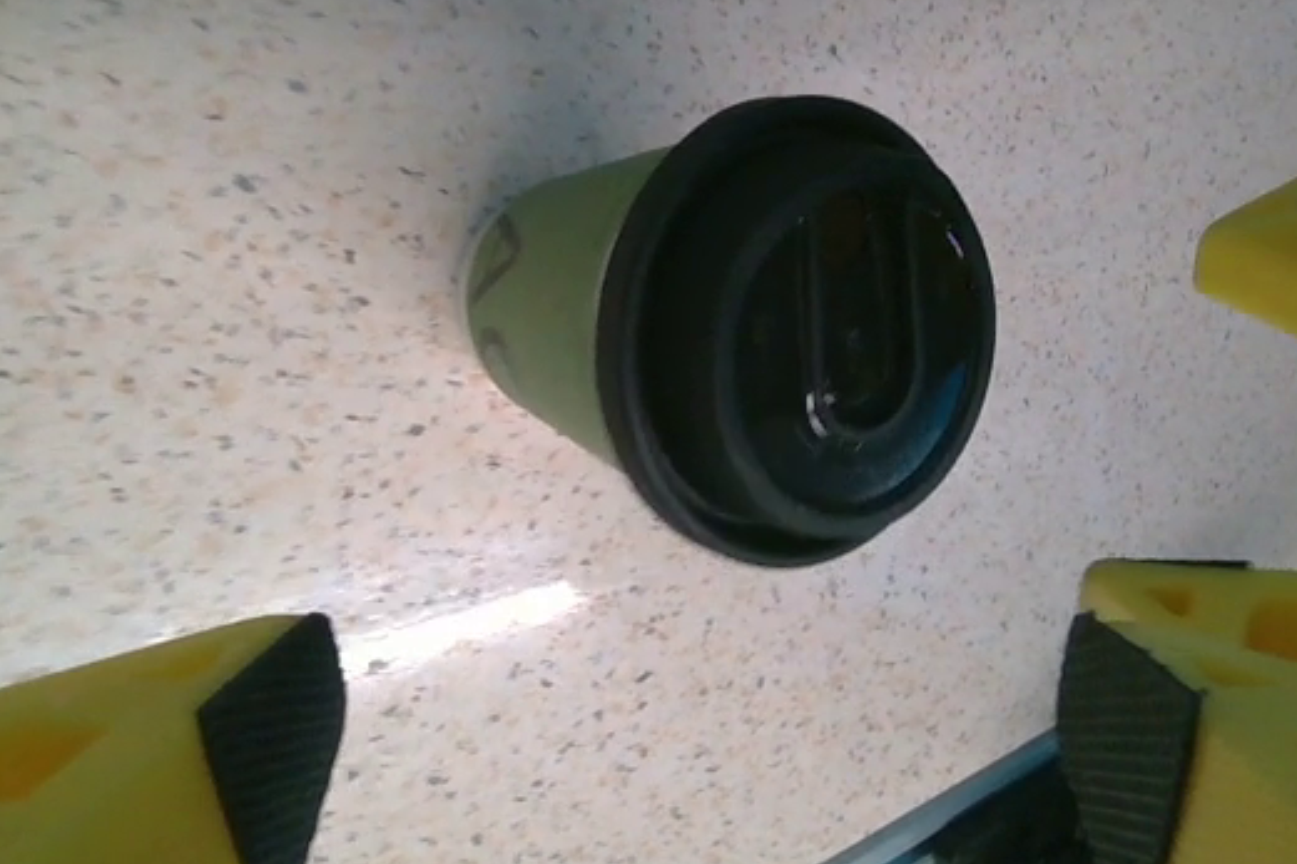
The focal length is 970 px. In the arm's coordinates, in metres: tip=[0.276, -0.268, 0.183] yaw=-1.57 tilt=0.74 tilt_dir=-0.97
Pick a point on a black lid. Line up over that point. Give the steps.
Black lid: pixel (795, 357)
Going straight down, the gripper lands at: (276, 409)
Error right in the picture ~ 0.058 m
Error up in the picture ~ 0.020 m
Picture right, in the arm's axes = (cos(yaw), sin(yaw)) = (cos(-1.57), sin(-1.57)) = (0.001, -1.000)
Picture up, in the arm's axes = (-sin(yaw), cos(yaw)) = (1.000, 0.001)
Move = error right * picture right + error up * picture up = 0.058 * (0.001, -1.000) + 0.020 * (1.000, 0.001) = (0.020, -0.058) m
Goal = tip + move = (0.276, -0.268) + (0.020, -0.058) = (0.296, -0.326) m
Length of the move = sqrt(0.020**2 + (-0.058)**2) = 0.061 m
Lined up before moving (within 0.02 m)? 0.061 >= 0.02, so no
